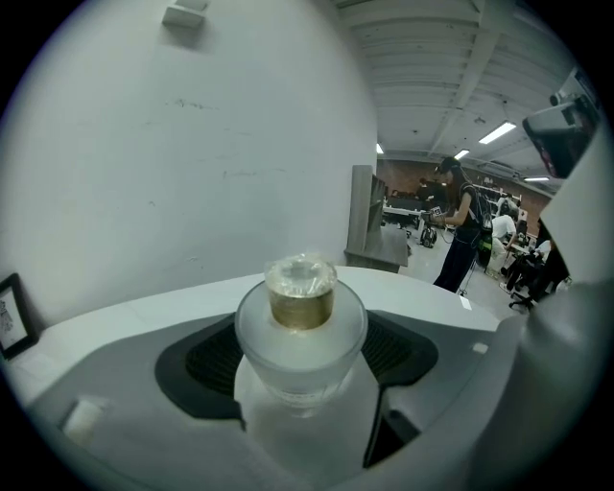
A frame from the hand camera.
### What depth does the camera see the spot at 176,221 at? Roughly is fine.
0.22 m

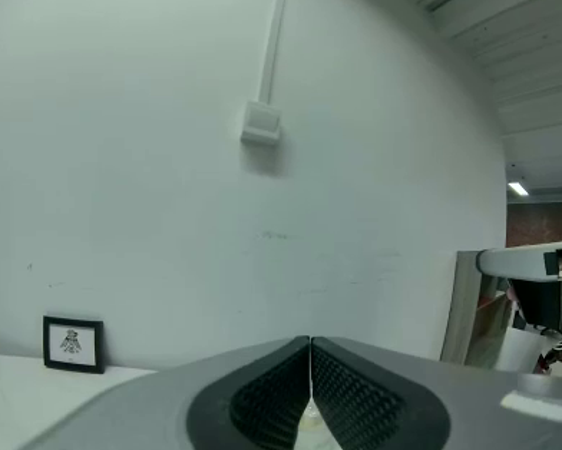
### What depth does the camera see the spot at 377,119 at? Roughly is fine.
0.67 m

